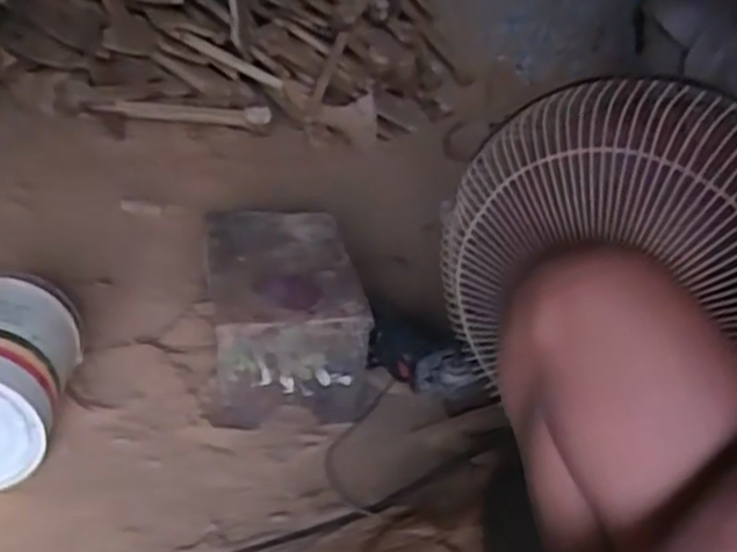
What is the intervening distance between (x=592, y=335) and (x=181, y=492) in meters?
0.643

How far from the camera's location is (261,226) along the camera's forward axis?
1196 millimetres

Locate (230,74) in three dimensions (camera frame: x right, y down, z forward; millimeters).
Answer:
(-297, -433, 1767)

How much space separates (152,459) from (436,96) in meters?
1.320

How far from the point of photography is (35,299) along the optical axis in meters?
0.967

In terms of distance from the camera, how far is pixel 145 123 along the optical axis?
1.670 meters

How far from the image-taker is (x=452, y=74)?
211.5cm

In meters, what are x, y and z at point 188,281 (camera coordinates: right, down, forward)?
(-0.298, 0.009, 1.359)

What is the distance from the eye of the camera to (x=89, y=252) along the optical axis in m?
1.343

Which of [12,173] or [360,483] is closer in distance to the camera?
[360,483]

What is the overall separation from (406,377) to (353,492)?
0.683 feet

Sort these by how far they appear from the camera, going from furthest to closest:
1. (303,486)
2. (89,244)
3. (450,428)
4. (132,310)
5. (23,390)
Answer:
(89,244), (132,310), (450,428), (303,486), (23,390)

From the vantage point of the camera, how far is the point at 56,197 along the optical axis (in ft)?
4.799

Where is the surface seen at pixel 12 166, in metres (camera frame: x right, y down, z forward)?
(-0.661, -0.204, 1.504)

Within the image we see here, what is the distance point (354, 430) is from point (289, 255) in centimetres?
25.4

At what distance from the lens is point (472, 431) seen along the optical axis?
1096 mm

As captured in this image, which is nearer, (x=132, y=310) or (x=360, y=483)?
(x=360, y=483)

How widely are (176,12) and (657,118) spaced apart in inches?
50.31

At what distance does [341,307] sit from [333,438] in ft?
0.580

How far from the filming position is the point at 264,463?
1.015 metres

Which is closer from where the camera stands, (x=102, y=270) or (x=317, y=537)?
(x=317, y=537)

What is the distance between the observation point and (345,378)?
1071 millimetres

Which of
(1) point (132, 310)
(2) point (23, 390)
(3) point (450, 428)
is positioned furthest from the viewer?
(1) point (132, 310)
